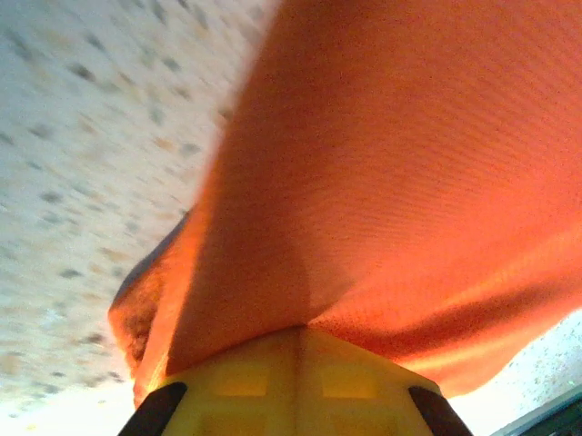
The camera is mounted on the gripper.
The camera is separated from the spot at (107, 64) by 5.4 cm.
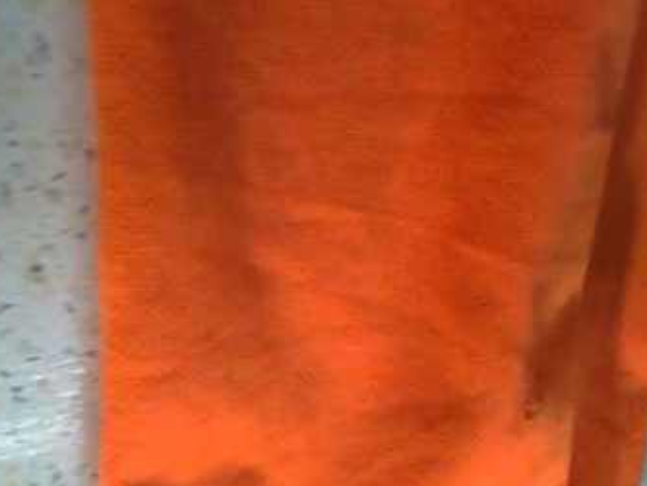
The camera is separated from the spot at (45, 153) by 13.4 cm.
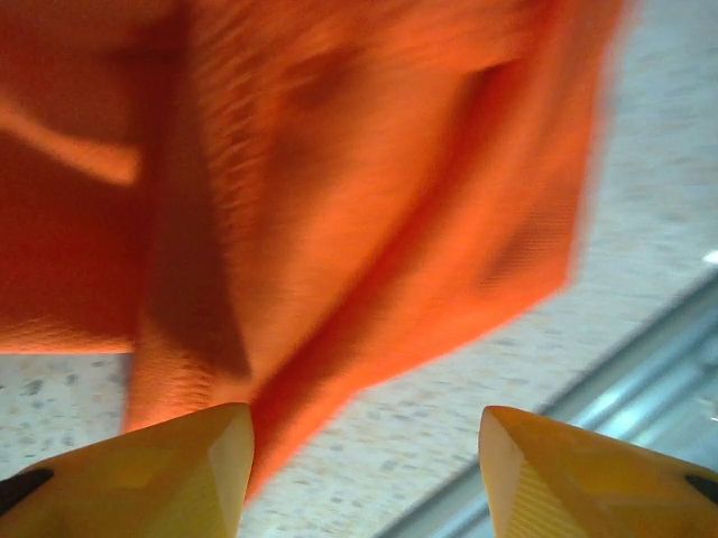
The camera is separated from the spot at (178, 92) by 9.3 cm.
